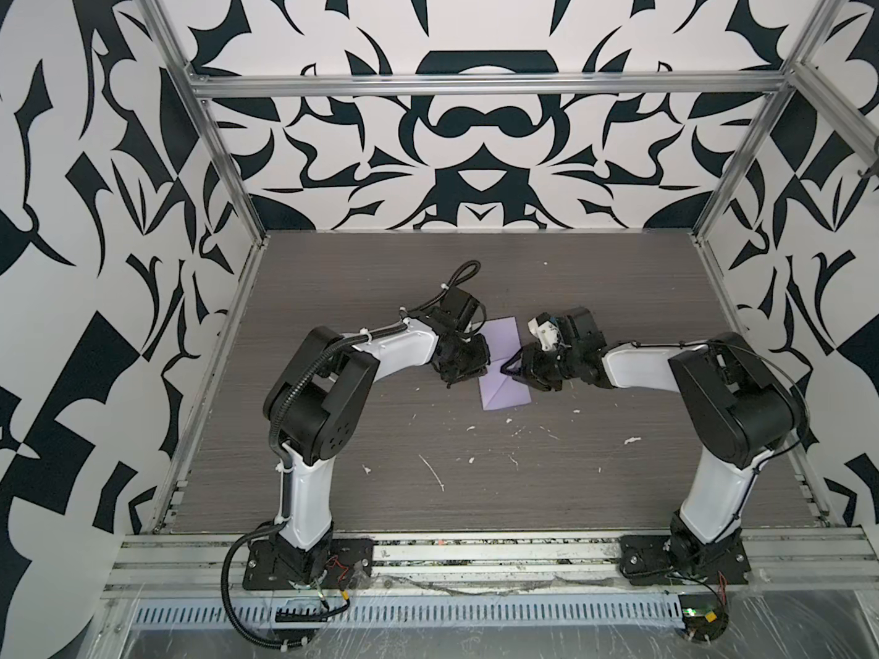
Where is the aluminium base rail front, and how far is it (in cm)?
(144, 566), 76.5 cm
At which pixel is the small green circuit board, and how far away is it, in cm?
(706, 615), 71.9 cm
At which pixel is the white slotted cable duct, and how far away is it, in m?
(176, 611), 0.717 m
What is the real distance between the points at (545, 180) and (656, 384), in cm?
66.9
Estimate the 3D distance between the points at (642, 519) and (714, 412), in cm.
40.4
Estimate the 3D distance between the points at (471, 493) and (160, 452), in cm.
59.3
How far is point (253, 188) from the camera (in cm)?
117.4
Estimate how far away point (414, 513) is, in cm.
81.2
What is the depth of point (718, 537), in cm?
62.5
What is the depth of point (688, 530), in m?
0.658
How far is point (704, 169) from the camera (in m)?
1.153
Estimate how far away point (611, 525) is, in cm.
79.7
